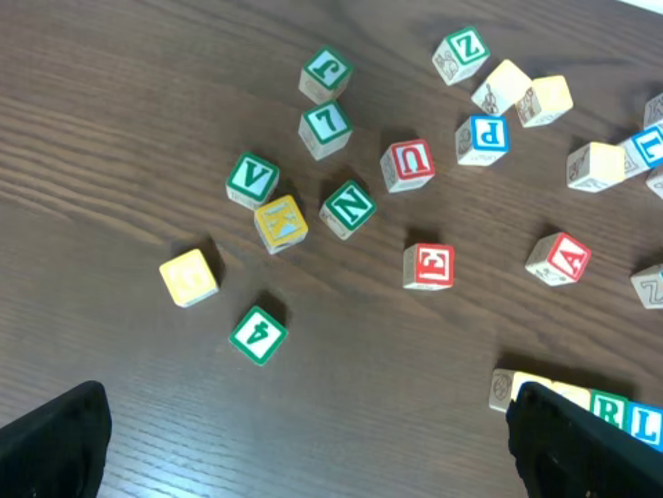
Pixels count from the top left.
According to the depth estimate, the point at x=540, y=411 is 0.09 m from the camera.
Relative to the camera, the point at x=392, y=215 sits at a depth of 0.37 m.
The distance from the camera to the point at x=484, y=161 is 0.38 m.
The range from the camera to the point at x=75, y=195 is 0.33 m.
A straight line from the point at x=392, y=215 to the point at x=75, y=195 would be 0.25 m long.
